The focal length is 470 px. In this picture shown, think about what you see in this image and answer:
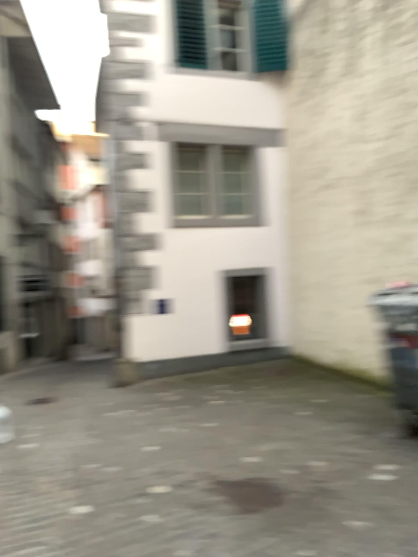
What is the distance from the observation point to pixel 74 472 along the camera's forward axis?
411 cm

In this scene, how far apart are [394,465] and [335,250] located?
239 cm

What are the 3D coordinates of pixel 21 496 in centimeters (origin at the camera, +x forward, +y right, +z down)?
(378, -151, 176)

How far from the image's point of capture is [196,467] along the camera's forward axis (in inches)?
153

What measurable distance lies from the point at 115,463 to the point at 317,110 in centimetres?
343

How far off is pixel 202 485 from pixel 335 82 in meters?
2.92

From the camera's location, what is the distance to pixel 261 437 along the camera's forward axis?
4.45 m

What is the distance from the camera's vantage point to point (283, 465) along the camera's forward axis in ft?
12.3

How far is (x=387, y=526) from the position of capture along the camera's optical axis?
2703mm

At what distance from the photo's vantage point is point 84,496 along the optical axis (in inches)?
142

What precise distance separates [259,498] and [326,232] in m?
2.15

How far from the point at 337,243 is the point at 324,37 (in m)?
1.19

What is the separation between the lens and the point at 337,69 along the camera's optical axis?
1958mm

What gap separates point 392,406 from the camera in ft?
15.0

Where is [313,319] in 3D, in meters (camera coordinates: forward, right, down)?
(2.17, 0.48, 0.20)

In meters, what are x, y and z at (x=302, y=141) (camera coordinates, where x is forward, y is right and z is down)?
(2.59, 0.51, -0.74)

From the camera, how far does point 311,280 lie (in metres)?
2.21
